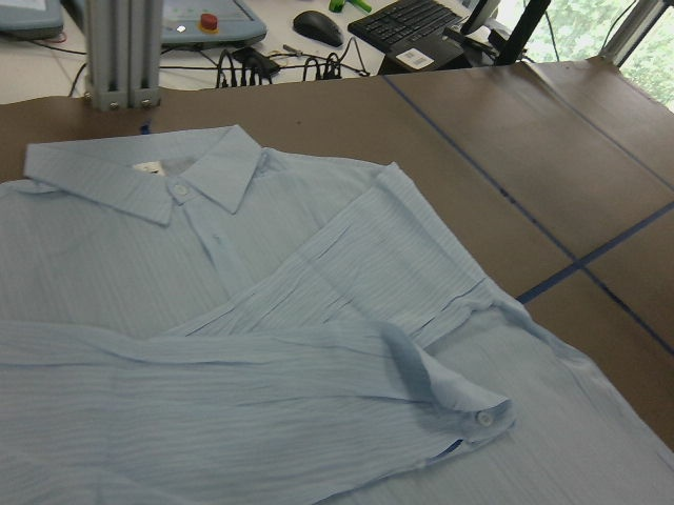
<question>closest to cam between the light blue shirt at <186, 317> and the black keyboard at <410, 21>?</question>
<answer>the light blue shirt</answer>
